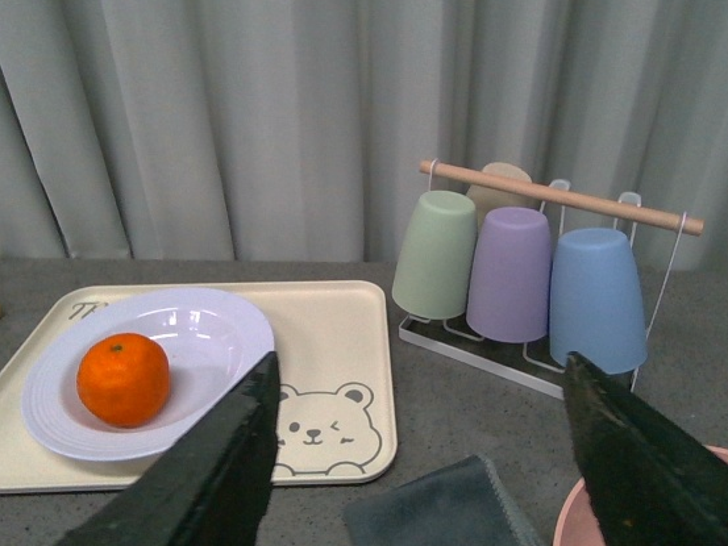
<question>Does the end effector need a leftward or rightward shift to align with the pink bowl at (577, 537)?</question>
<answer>Right.</answer>
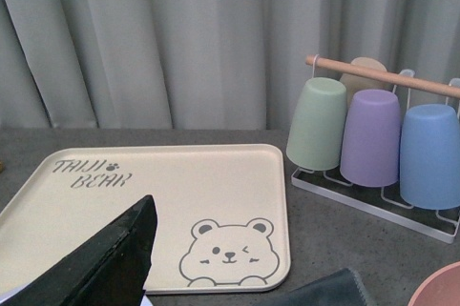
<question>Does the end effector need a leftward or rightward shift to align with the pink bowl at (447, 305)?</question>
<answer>Right.</answer>
